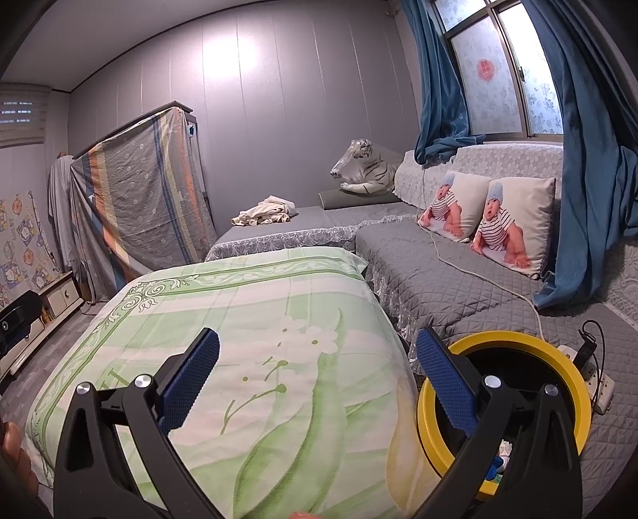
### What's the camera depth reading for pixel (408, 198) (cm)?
I'd say 197.4 cm.

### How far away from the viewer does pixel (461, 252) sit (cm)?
90.7 cm from the camera.

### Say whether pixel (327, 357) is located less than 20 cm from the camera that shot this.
No.

